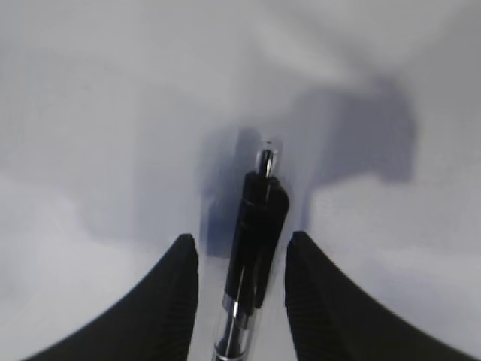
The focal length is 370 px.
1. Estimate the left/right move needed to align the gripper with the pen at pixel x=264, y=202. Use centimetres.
Estimate: 0.9 cm right.
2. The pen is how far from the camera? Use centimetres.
11.9 cm, roughly.
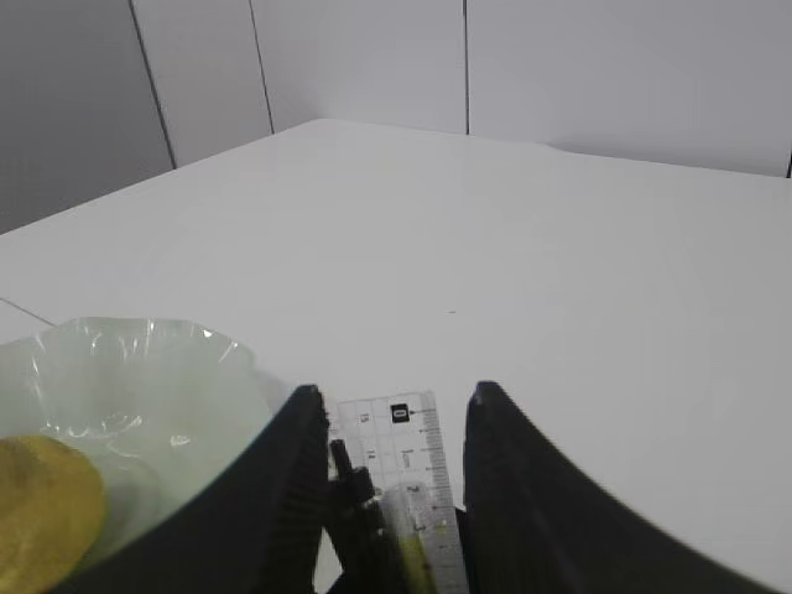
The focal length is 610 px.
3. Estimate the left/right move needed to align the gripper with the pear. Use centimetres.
Estimate: 14.4 cm left.
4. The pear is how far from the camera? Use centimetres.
26.2 cm, roughly.
